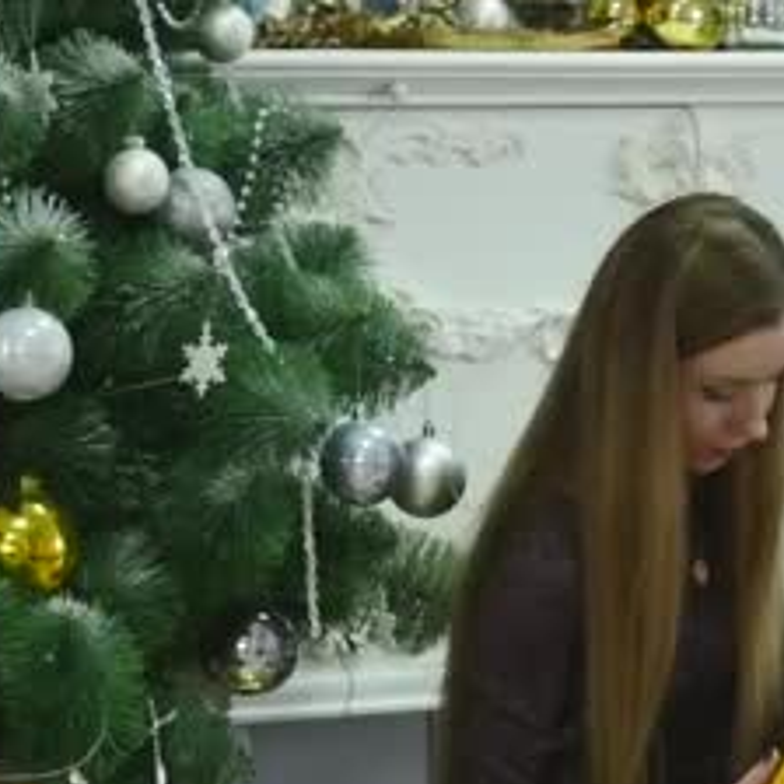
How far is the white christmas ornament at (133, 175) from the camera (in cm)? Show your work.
Edge pixels: (137, 135), (137, 215)
Real size ≈ 6.6 cm
Apparent size = 215 - 135 = 80 px
Focal length ≈ 3660 px
Depth = focal length * real size / apparent size = 3660 * 6.6 / 80 = 301.9 cm
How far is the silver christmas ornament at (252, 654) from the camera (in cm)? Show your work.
Edge pixels: (291, 623), (232, 693)
Real size ≈ 7.8 cm
Apparent size = sqrt((291 - 232)^2 + (693 - 623)^2) = 92 px
Depth = focal length * real size / apparent size = 3660 * 7.8 / 92 = 310.3 cm
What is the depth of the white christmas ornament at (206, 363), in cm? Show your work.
Edge pixels: (204, 322), (204, 395)
Real size ≈ 6.0 cm
Apparent size = 395 - 322 = 73 px
Depth = focal length * real size / apparent size = 3660 * 6.0 / 73 = 300.8 cm
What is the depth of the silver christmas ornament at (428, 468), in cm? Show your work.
Edge pixels: (428, 429), (428, 519)
Real size ≈ 7.7 cm
Apparent size = 519 - 429 = 90 px
Depth = focal length * real size / apparent size = 3660 * 7.7 / 90 = 313.1 cm
